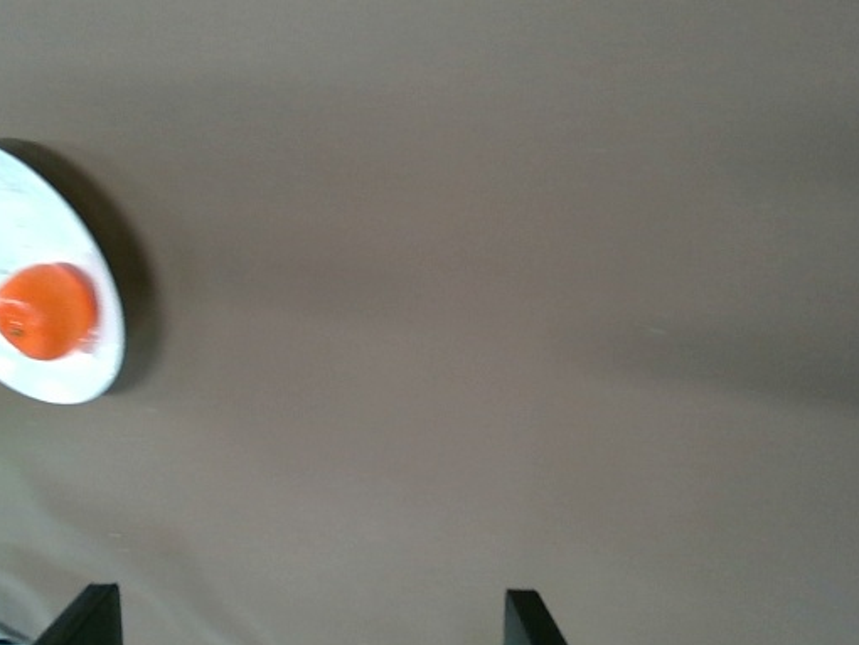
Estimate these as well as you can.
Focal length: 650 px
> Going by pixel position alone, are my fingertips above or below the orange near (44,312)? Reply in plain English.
In the 2D image, the fingertips are below the orange near (44,312).
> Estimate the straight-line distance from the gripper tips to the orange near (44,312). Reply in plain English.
Roughly 40.2 cm.
